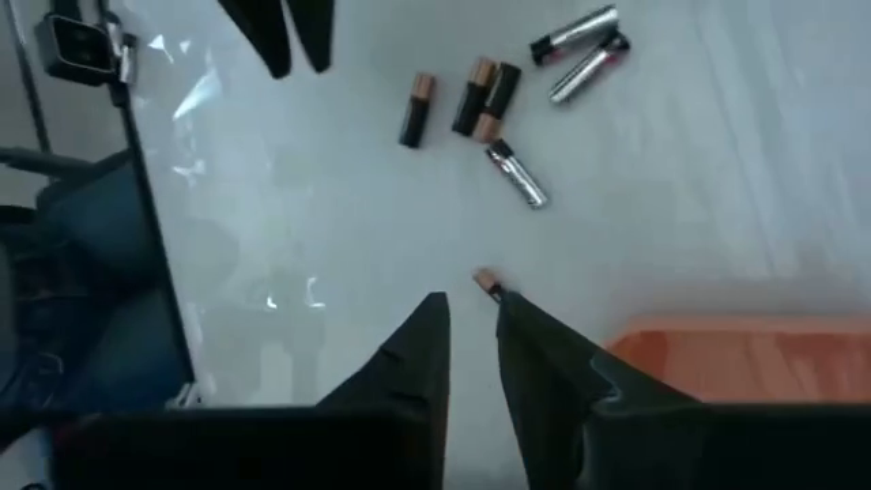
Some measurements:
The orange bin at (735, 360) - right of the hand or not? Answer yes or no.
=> Yes
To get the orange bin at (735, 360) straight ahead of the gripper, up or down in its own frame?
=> Down
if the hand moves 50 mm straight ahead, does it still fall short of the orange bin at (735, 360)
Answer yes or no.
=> Yes
